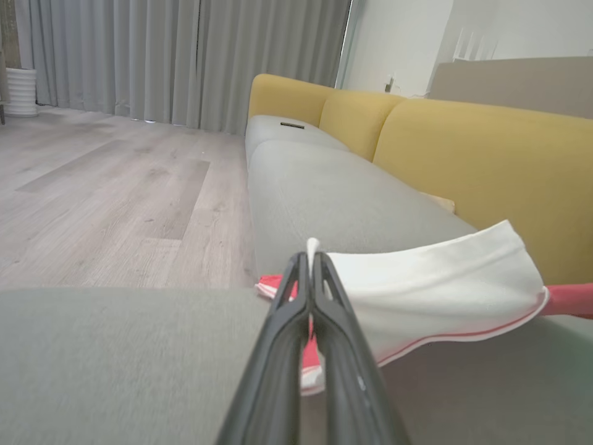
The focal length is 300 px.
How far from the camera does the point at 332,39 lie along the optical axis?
333.5 centimetres

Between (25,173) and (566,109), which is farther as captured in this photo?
(25,173)

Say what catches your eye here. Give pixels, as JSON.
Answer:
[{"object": "white sleeve", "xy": [438, 291]}]

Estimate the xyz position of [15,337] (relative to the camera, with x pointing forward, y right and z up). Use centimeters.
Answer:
(23.7, -22.7, -9.2)

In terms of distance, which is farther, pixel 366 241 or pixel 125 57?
pixel 125 57

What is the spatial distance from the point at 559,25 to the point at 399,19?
1.144 metres

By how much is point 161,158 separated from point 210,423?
2.170m

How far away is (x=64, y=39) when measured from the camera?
2953mm

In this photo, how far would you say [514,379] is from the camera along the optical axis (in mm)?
260

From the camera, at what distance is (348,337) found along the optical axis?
0.068 metres

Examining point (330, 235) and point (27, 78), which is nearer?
point (330, 235)

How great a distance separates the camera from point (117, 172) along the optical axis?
170.7cm

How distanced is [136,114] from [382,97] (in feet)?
9.063

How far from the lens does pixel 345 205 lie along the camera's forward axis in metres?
0.709

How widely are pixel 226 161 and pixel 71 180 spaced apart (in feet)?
3.539

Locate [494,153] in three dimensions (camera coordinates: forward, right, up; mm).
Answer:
(843, 568, 199)

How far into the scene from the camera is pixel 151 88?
3.229m

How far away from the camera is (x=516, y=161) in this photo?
76.8cm
